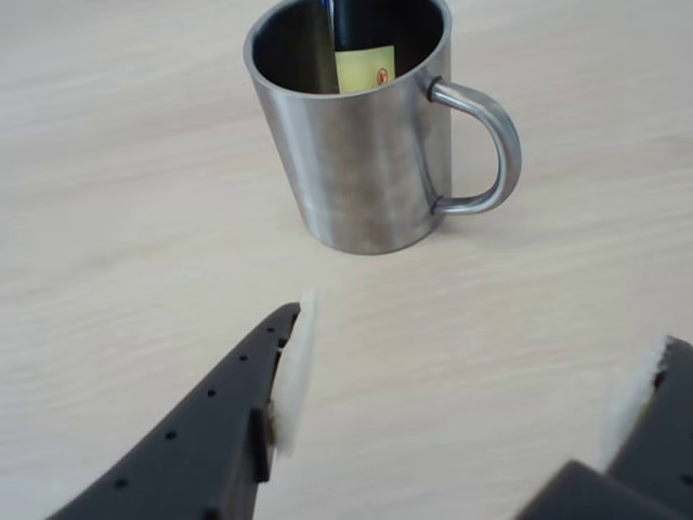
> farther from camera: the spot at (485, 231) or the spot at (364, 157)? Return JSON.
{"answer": "spot at (485, 231)"}
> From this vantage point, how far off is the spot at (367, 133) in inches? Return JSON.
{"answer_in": 7.3}
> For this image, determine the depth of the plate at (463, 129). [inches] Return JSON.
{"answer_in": null}
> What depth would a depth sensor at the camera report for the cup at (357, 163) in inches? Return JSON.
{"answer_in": 7.8}
